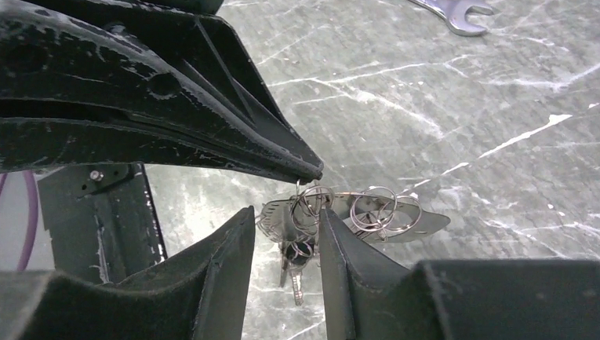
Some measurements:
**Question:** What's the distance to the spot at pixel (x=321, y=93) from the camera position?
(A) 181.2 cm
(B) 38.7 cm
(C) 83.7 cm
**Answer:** B

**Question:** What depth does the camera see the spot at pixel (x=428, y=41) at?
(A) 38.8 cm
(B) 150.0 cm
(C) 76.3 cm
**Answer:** A

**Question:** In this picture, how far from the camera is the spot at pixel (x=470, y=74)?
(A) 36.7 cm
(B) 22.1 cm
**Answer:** A

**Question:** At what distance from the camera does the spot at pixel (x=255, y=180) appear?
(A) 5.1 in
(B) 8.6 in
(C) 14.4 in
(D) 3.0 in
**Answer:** C

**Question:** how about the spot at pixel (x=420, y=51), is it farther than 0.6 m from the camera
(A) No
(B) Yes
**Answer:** A

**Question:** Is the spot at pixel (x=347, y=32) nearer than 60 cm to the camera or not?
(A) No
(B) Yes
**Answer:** B

